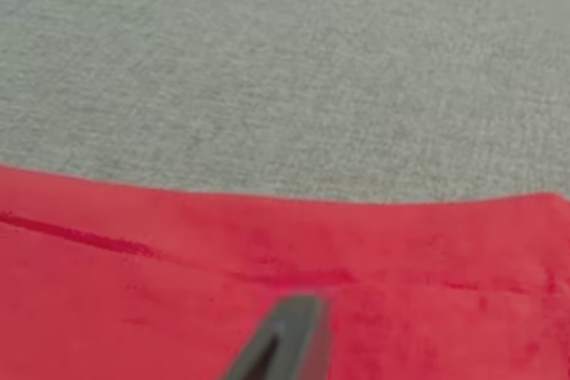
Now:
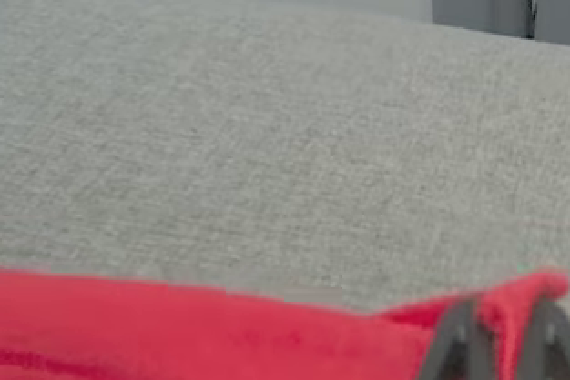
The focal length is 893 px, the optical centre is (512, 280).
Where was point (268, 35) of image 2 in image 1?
out of view
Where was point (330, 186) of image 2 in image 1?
[350, 67]
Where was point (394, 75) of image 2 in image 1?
out of view
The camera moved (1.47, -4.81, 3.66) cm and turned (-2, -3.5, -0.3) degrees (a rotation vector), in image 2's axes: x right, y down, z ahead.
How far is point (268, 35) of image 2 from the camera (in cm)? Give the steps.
Same point in image 1: out of view, so can't triangulate
Depth by eye ≈ 28.5 cm
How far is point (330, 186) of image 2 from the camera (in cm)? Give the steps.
Same point in image 1: (350, 67)
Lens distortion: small
Corrected for the turn = (350, 67) rotated by (2, 3.5, 0.3) degrees = (406, 35)
Shift in y = 35 - 186 = -151 px
Pixels from centre = 35 - 280 = -245 px
Depth = (focal length * move down - pixels from centre * move ahead) / shift = (893 * (-4.81) - (-245) * 3.66) / (-151) = (-4295.33 - (-896.7)) / (-151) = -3398.63 / (-151) = 22.5 cm
